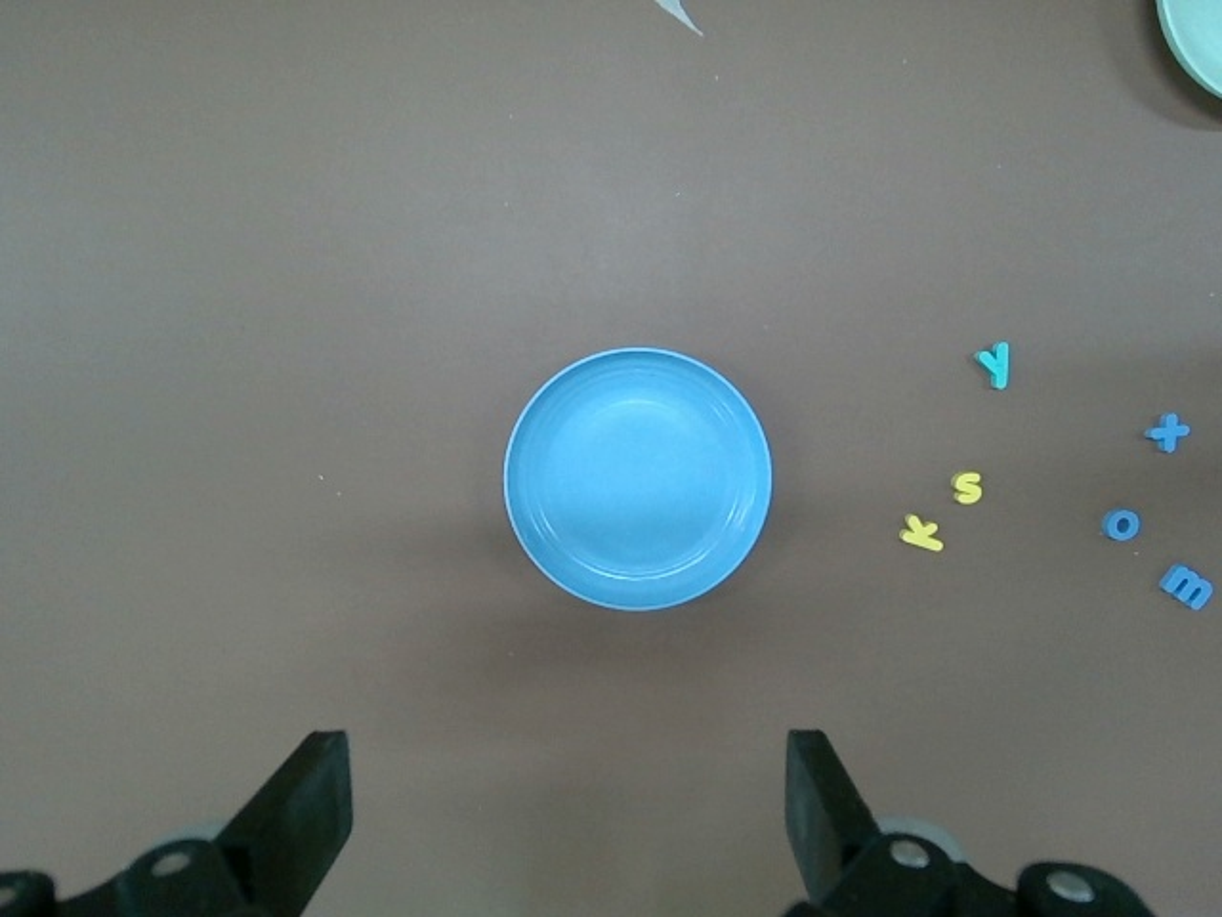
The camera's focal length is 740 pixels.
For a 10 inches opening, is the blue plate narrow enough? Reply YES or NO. YES.
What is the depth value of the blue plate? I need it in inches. 22.3
